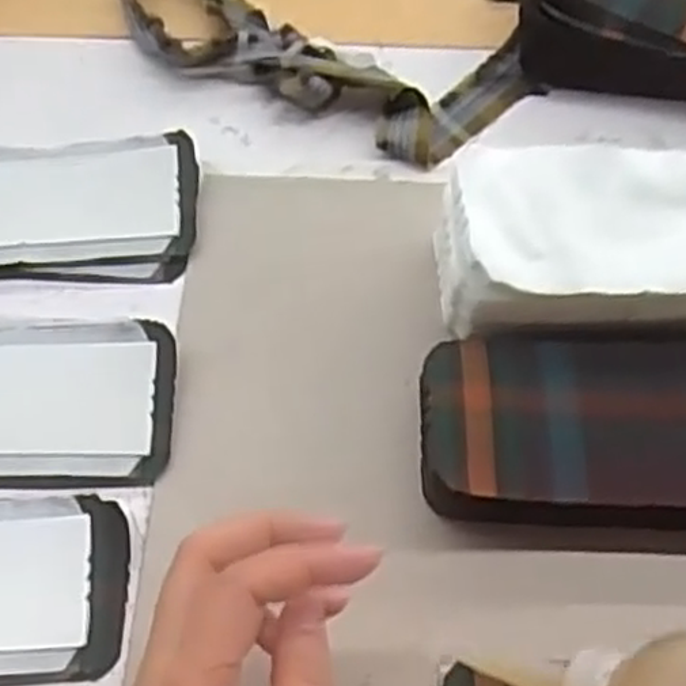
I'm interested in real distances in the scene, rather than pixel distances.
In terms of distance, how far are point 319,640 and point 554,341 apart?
17.1 cm

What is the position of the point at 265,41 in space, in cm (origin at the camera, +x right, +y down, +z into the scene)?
(-4.1, -16.0, 51.0)

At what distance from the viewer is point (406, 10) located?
53.7cm

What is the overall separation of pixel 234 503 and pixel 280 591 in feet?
0.360

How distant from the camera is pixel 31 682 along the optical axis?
36.7 centimetres

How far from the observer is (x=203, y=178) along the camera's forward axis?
481mm

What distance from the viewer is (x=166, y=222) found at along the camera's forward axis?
0.465 metres

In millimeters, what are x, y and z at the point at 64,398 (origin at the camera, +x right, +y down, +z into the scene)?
(-123, 24, 419)

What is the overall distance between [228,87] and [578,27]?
0.181 metres

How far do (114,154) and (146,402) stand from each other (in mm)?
141

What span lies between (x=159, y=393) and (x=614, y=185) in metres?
0.215

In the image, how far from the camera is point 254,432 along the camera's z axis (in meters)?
0.420

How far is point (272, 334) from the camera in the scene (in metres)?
0.446

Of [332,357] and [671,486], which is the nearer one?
[671,486]

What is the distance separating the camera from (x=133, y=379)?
1.379ft

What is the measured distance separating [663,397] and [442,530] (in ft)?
0.343

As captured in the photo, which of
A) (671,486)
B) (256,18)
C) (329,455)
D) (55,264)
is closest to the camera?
(671,486)

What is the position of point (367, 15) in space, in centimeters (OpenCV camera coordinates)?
(1.3, -18.1, 53.6)

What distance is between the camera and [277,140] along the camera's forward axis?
0.499 m

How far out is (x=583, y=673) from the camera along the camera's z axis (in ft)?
0.966

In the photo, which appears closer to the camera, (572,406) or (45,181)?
(572,406)

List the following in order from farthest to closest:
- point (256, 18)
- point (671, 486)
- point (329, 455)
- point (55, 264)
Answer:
point (256, 18), point (55, 264), point (329, 455), point (671, 486)

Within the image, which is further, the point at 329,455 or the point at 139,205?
the point at 139,205
